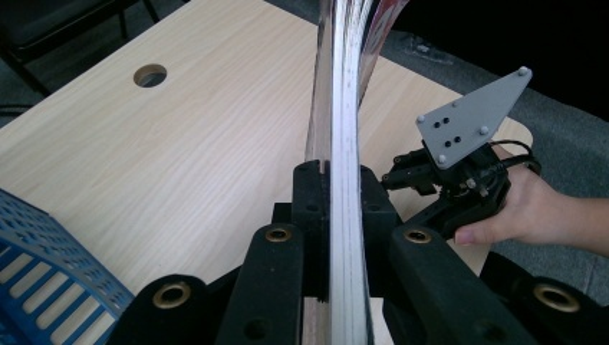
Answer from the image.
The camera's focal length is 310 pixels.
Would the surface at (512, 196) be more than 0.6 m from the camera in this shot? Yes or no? no
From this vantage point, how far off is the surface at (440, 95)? 0.466 m
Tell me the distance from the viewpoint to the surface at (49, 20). 0.852 m
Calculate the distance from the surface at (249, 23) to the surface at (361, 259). 0.552 m
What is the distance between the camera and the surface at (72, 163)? 0.396 m
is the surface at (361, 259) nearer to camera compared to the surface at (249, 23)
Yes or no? yes
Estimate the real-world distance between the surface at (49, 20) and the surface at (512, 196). 1.145 m
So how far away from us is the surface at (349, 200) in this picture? 0.075 m
